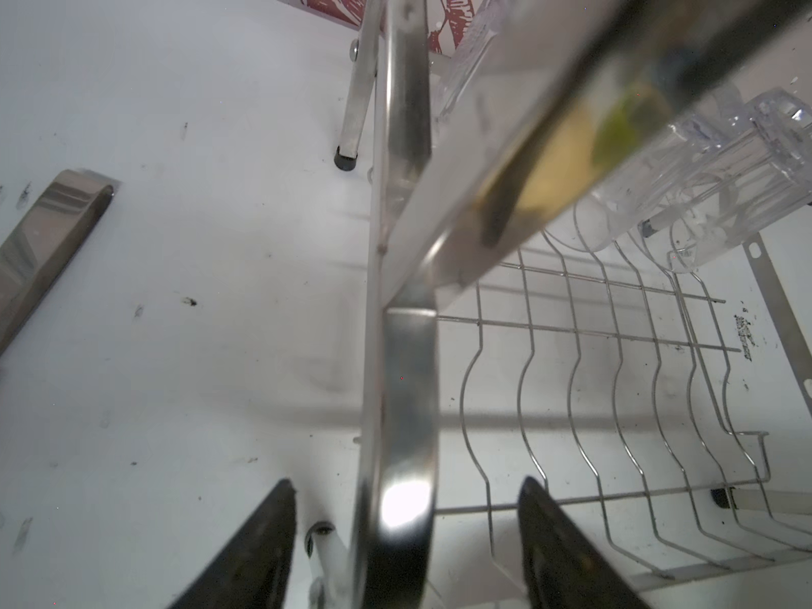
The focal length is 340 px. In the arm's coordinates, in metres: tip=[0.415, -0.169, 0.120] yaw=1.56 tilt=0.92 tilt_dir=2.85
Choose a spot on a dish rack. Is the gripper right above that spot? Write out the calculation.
Dish rack: at (605, 333)
Going straight down, the gripper lands at: (335, 475)
Gap right in the picture: about 0.204 m
Gap up in the picture: about 0.091 m
Picture right, in the arm's axes = (cos(yaw), sin(yaw)) = (cos(1.56), sin(1.56)) = (0.011, 1.000)
Picture up, in the arm's axes = (-sin(yaw), cos(yaw)) = (-1.000, 0.011)
Move = gap right * picture right + gap up * picture up = 0.204 * (0.011, 1.000) + 0.091 * (-1.000, 0.011) = (-0.089, 0.205) m
New position = tip + move = (0.415, -0.169) + (-0.089, 0.205) = (0.326, 0.036) m
Distance to move = sqrt((-0.089)^2 + 0.205^2) = 0.223 m
Lined up (within 0.02 m)? 0.223 >= 0.02, so no
